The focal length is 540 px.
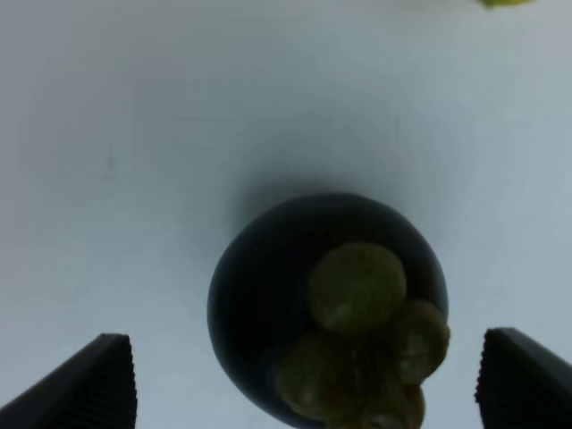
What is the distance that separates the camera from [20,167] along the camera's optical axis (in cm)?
15.6

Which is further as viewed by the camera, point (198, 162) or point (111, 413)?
point (198, 162)

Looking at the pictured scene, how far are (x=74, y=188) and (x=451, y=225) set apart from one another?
117 millimetres

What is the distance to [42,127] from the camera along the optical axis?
5.99 inches

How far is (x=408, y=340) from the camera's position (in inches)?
4.64

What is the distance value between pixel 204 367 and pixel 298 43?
10.5 centimetres

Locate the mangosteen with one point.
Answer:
[325,308]

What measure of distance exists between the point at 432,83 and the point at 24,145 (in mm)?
118

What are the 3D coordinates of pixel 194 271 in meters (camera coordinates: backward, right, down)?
(-0.167, -0.030, 0.016)

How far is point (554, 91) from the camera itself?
0.17 m

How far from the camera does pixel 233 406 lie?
7.24 inches

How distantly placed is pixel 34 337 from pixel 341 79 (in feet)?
0.40

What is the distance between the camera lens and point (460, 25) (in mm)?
156

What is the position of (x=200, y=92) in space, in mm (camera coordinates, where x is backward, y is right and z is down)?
(-150, -25, -35)

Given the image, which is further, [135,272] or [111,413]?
[135,272]

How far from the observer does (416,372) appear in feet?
0.39

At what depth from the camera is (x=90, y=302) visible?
0.17 m
